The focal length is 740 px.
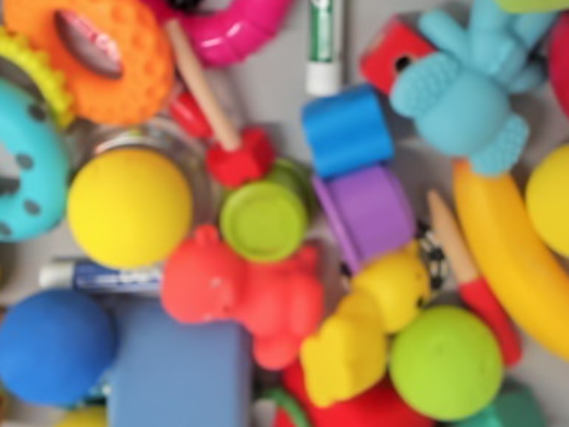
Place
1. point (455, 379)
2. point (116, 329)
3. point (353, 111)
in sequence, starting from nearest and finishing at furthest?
point (353, 111), point (455, 379), point (116, 329)

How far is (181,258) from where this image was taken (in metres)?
0.39

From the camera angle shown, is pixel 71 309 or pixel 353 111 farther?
pixel 71 309

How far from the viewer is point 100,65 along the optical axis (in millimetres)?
395

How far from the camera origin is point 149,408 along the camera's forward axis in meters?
0.41

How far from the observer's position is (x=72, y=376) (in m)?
0.39

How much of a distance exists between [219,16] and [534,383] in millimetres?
289

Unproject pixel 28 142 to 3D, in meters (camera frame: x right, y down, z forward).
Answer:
(-0.124, -0.035, 0.362)

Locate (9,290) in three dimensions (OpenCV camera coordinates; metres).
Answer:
(-0.163, 0.045, 0.448)

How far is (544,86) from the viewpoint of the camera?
390mm

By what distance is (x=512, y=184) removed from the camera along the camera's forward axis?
1.274 feet

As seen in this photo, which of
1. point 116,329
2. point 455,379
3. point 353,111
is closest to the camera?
point 353,111

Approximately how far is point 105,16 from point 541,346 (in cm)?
31.1

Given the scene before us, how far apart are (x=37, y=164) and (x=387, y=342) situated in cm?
21.0

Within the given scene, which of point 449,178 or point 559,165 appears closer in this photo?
point 559,165

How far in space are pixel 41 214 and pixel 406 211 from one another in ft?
0.61

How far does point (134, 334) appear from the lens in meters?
0.43

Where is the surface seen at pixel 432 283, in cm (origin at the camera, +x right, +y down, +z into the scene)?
(8.5, 4.0, 42.5)

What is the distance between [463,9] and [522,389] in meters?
0.23

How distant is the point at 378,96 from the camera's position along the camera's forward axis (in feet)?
1.30

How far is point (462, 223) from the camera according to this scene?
402 millimetres

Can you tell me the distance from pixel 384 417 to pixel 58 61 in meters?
0.26

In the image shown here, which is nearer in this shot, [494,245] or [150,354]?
[494,245]
